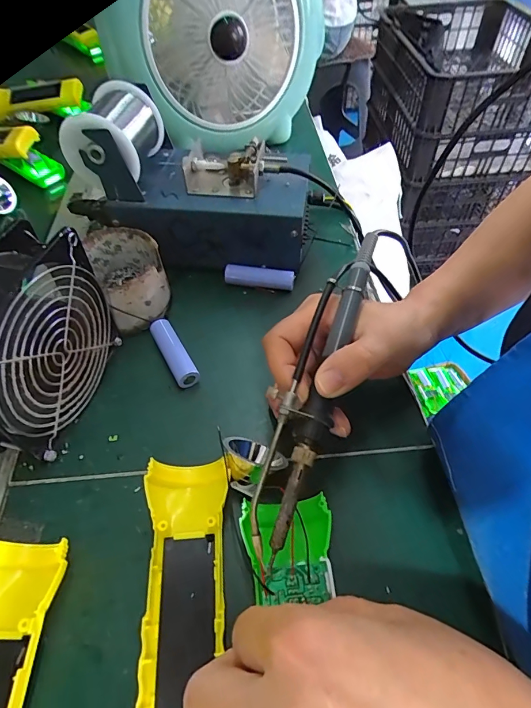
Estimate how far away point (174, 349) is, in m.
0.33
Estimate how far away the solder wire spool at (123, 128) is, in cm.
34.6
